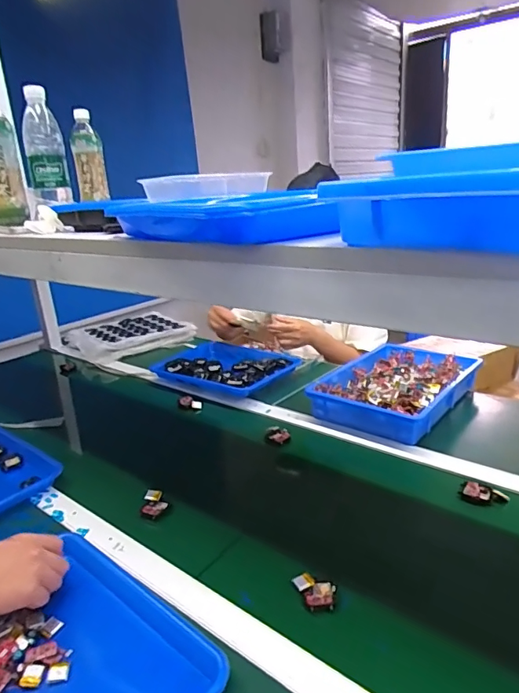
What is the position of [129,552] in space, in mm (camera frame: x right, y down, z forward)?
(-177, 282, 657)

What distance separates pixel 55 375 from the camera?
150.2 cm

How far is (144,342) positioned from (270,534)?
24.90 inches

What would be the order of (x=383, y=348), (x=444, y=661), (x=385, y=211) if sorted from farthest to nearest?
(x=383, y=348) > (x=444, y=661) > (x=385, y=211)

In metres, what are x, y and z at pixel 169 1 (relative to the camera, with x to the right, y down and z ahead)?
(-0.380, -1.467, 2.030)

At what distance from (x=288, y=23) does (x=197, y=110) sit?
0.748 meters

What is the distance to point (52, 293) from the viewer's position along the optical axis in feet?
4.802

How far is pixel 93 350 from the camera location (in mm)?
1361

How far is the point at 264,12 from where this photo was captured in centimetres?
241.0

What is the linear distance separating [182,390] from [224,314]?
10.00 inches

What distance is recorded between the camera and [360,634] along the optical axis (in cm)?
70.5

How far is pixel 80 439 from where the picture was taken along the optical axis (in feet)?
5.098

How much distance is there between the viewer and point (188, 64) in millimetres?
2162

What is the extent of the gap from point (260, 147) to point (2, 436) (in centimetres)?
219.0

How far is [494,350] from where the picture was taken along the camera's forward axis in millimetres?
2424

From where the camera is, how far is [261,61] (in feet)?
8.168

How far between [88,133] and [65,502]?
0.698m

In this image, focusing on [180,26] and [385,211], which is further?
[180,26]

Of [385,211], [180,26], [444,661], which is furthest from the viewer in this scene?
[180,26]

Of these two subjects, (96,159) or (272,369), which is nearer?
(96,159)

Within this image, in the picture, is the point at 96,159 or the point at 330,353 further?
the point at 330,353

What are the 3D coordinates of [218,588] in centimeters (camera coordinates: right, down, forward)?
(-5.3, 31.4, 62.3)

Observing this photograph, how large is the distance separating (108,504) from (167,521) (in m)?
0.107
